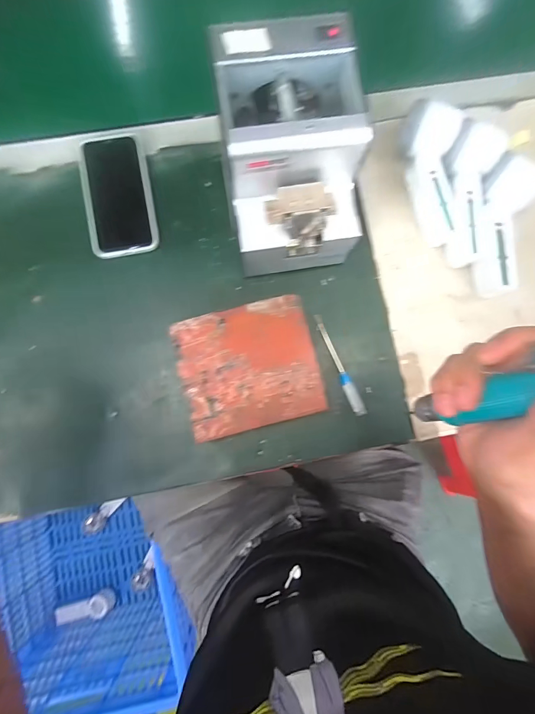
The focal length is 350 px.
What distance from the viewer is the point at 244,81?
31.9 cm

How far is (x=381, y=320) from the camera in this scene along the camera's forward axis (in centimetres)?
42.6

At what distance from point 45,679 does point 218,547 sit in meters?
0.658

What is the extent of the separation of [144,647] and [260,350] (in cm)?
86.9

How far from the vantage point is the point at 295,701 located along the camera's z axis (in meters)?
0.251

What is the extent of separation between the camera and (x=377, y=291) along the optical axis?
43.0 cm

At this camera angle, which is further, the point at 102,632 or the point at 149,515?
the point at 102,632

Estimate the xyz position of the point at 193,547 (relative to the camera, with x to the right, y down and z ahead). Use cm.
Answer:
(-11.0, 28.3, 52.2)

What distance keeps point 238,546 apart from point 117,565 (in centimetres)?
75.6

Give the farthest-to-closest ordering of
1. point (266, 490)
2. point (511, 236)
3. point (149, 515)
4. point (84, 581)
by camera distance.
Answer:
point (84, 581), point (266, 490), point (149, 515), point (511, 236)

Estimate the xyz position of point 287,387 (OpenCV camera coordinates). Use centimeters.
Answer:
(2.1, 3.2, 37.3)

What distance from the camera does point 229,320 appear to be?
0.377m

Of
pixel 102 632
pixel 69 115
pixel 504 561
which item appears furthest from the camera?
pixel 102 632

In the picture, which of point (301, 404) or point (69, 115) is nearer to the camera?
point (301, 404)

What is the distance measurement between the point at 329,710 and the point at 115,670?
76.7 centimetres

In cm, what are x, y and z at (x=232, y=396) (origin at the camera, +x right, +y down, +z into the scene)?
(-3.7, 4.1, 36.8)

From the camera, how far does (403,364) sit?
0.417 meters

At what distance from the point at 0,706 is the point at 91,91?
991mm

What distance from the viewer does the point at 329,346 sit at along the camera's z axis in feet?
1.374

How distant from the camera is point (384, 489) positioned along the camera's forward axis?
53.8 centimetres

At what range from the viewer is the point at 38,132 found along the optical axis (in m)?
0.674

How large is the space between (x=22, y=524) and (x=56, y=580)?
0.203 m

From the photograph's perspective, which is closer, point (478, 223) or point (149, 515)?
point (478, 223)
